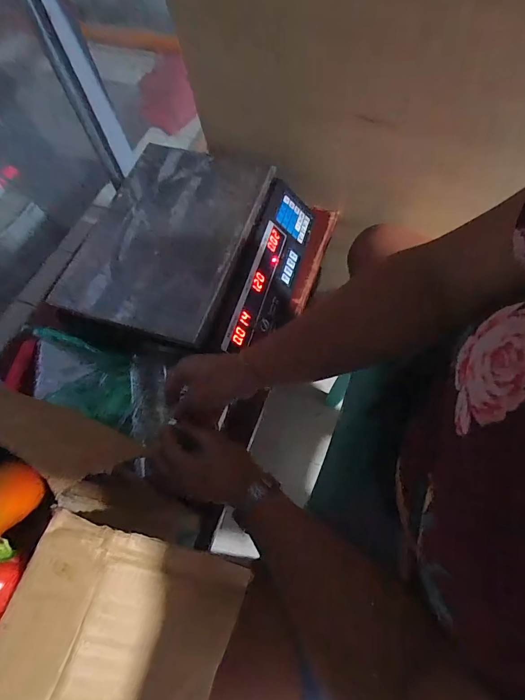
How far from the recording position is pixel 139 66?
1.573 metres

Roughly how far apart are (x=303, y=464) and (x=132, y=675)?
2.534 ft

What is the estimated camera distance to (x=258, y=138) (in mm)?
588

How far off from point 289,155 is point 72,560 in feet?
2.020

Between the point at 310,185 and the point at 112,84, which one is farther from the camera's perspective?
the point at 112,84

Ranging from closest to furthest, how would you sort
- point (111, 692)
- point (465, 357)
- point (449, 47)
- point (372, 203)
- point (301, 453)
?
point (111, 692)
point (465, 357)
point (449, 47)
point (372, 203)
point (301, 453)

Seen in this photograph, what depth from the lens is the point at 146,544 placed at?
197 mm

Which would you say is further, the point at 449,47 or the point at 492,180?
the point at 492,180

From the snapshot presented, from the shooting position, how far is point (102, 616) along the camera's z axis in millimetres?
181

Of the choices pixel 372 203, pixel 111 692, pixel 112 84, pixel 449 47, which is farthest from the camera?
pixel 112 84

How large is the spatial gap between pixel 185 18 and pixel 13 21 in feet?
0.980

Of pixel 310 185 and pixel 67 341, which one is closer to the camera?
pixel 67 341

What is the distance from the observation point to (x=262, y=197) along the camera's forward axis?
1.857ft

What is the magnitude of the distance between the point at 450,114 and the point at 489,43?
0.093 meters

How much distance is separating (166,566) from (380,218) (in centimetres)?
64.3

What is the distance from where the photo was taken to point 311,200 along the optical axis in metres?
0.670

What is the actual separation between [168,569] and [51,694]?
0.220 feet

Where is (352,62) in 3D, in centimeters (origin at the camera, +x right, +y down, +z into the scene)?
(11.0, -35.2, 43.9)

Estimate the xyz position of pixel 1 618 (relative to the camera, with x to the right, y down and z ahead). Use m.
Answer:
(-0.128, 0.131, 0.175)

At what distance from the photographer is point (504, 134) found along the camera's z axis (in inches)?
19.00

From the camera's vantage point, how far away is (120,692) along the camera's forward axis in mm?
179

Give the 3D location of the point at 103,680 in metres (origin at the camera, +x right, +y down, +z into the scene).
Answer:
(-0.078, 0.161, 0.175)

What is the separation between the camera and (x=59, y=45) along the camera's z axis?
55.6 cm
